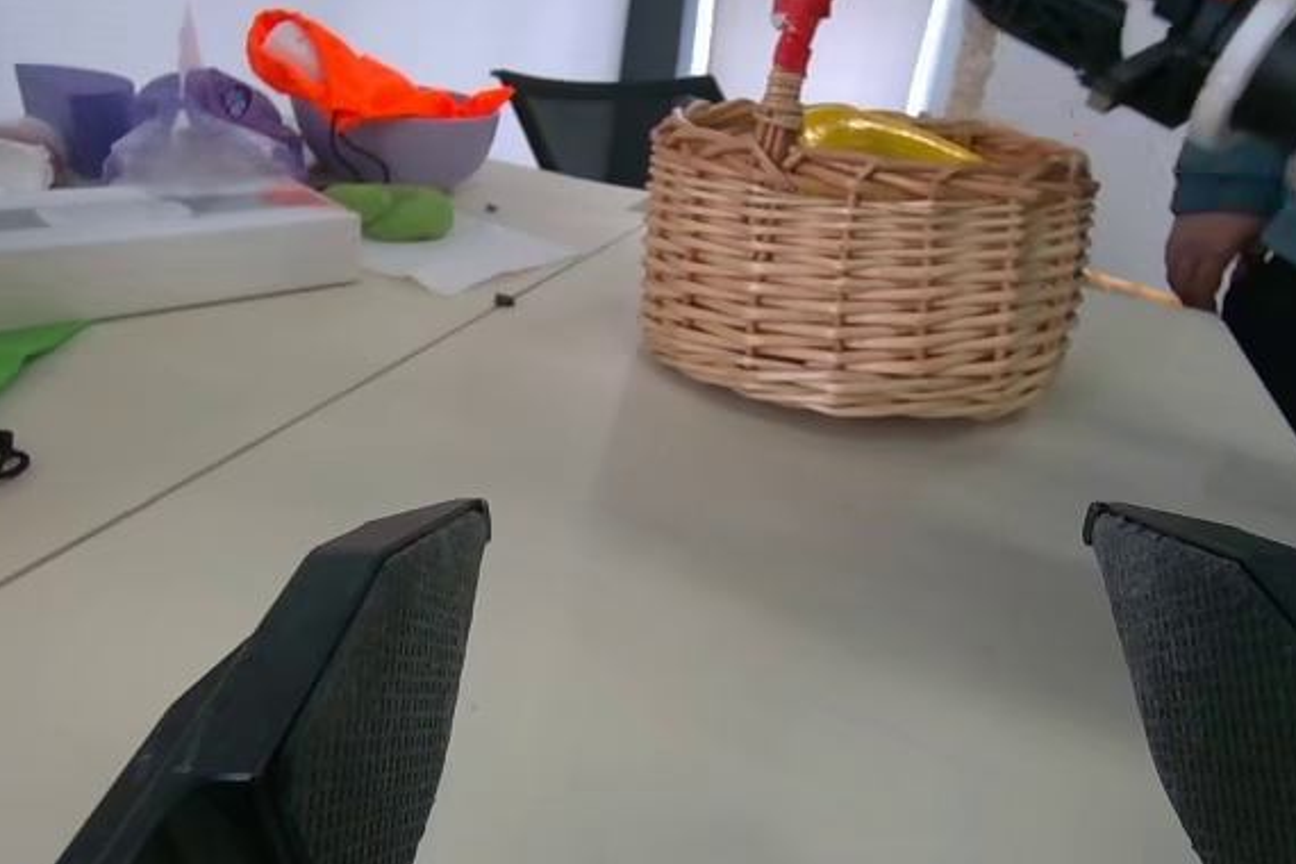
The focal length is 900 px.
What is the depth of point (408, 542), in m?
0.081
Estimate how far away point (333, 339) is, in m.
0.385
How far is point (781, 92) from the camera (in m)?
0.320
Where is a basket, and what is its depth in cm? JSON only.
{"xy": [860, 258], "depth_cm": 33.0}
